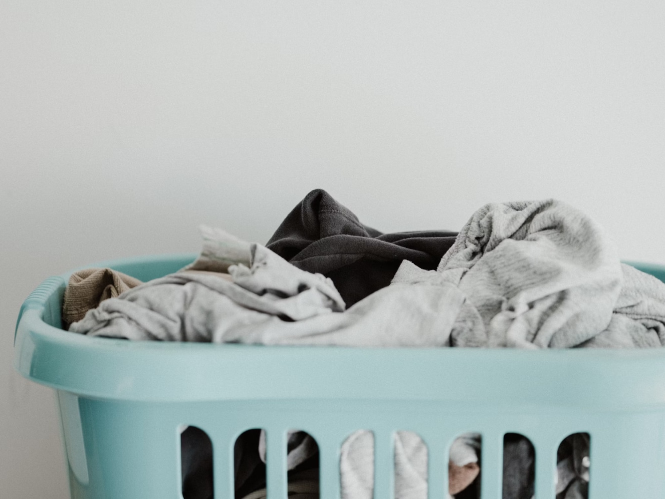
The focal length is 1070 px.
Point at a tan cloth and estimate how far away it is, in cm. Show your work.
Pixel: (93, 291)
Edges: (63, 307), (125, 274)
Span in the image = sqrt((125 - 63)^2 + (307 - 274)^2) = 70 px
Physical span ≈ 5.9 cm
Depth = focal length * physical span / span in the image = 1070 * 5.9 / 70 = 90.2 cm
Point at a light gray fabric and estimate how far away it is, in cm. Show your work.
Pixel: (274, 311)
Edges: (89, 311), (456, 314)
Span in the image = sqrt((456 - 89)^2 + (314 - 311)^2) = 367 px
Physical span ≈ 25.9 cm
Depth = focal length * physical span / span in the image = 1070 * 25.9 / 367 = 75.5 cm
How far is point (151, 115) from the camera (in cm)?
112.4
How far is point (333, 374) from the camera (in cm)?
71.3
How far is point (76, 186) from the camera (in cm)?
113.6
